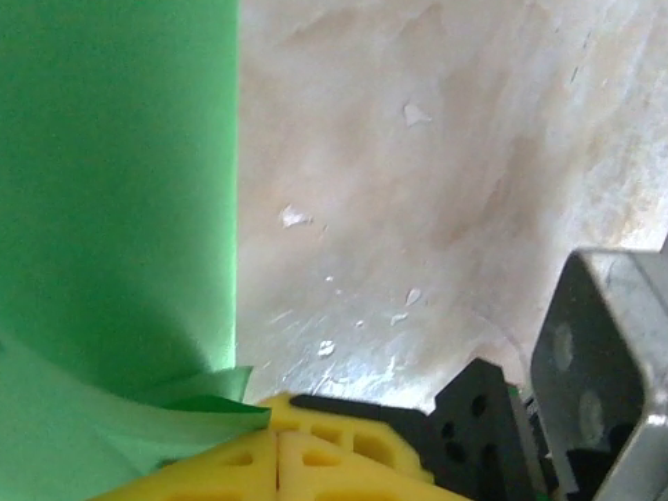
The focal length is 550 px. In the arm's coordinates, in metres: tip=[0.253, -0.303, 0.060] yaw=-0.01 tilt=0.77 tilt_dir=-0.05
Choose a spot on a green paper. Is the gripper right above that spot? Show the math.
Green paper: at (35, 173)
Going straight down, the gripper lands at: (139, 343)
Gap right in the picture ~ -0.014 m
Gap up in the picture ~ 0.044 m
Picture right, in the arm's axes = (cos(yaw), sin(yaw)) = (cos(-0.01), sin(-0.01)) = (1.000, -0.010)
Picture up, in the arm's axes = (-sin(yaw), cos(yaw)) = (0.010, 1.000)
Move = gap right * picture right + gap up * picture up = -0.014 * (1.000, -0.010) + 0.044 * (0.010, 1.000) = (-0.014, 0.044) m
Target = tip + move = (0.253, -0.303) + (-0.014, 0.044) = (0.239, -0.259) m
Length of the move = sqrt((-0.014)**2 + 0.044**2) = 0.046 m
Lined up (within 0.02 m)? 0.046 >= 0.02, so no
